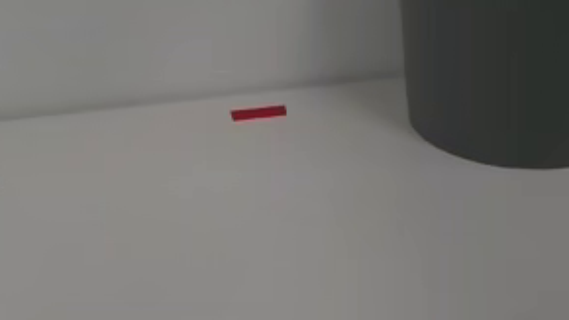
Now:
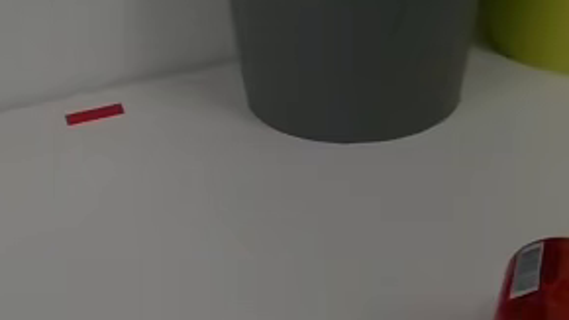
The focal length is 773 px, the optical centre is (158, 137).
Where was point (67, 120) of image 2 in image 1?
[232, 116]
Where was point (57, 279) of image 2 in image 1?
[212, 260]
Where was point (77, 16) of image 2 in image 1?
[252, 20]
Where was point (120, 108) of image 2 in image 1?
[284, 110]
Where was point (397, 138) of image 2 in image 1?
[560, 169]
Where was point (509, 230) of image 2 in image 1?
out of view
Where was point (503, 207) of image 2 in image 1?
out of view
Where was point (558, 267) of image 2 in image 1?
out of view
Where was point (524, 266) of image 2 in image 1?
out of view
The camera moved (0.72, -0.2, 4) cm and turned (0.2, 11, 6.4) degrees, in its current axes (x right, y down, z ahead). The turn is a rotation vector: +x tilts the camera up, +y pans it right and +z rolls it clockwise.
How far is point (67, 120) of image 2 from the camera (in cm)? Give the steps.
Same point in image 1: (232, 116)
Lens distortion: small
With the camera's turn undone = (232, 116) rotated by (-0.2, -11, -6.4) degrees = (81, 119)
Parallax in x = 81 - 67 = 14 px
Pixels from centre = 81 - 158 = -77 px
Depth = (focal length * move right - pixels from centre * move ahead) / parallax = (773 * 0.72 - (-77) * 4) / 14 = (556.56 - (-308)) / 14 = 864.56 / 14 = 61.8 cm
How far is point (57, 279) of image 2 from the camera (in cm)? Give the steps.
Same point in image 1: (212, 260)
Lens distortion: small
With the camera's turn undone = (212, 260) rotated by (-0.2, -11, -6.4) degrees = (77, 265)
Parallax in x = 77 - 57 = 20 px
Pixels from centre = 77 - 158 = -81 px
Depth = (focal length * move right - pixels from centre * move ahead) / parallax = (773 * 0.72 - (-81) * 4) / 20 = (556.56 - (-324)) / 20 = 880.56 / 20 = 44.0 cm
